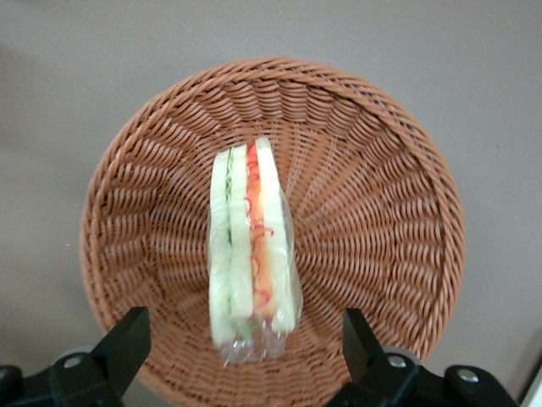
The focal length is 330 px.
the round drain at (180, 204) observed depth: Can't see any round drain.
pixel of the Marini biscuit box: Not visible.
